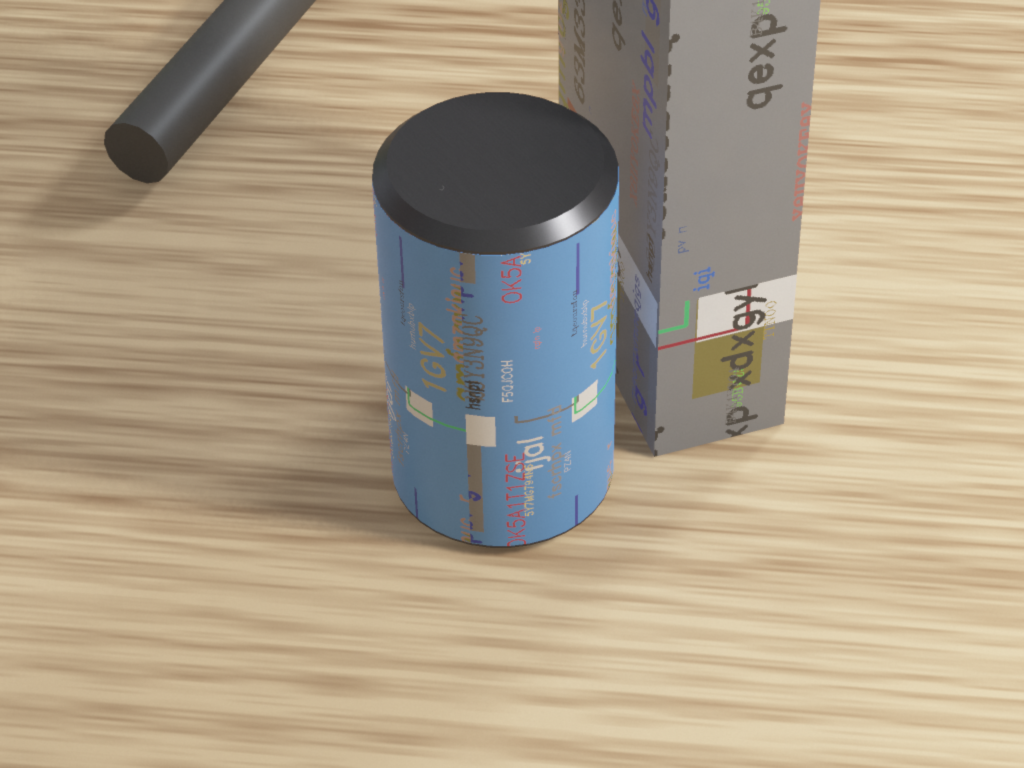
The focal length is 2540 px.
Tell me by how much point (x=158, y=359) is farther from the camera than the can at pixel (x=498, y=315). (in cm)
About 12.9 cm further away.
Find the depth of point (x=442, y=390). (in cm)
The camera is 69.4 cm from point (x=442, y=390).
Camera-to-point (x=88, y=534) range, in cm?
I'd say 74.5 cm.
Estimate the camera's range to point (x=1012, y=721). (in cm)
Approximately 69.1 cm.
how far apart point (x=88, y=534) and the can at pixel (x=498, y=315)
(in cm)
I'd say 15.6 cm.
Less than 63 cm from the camera: is that where point (x=186, y=356) is?
no
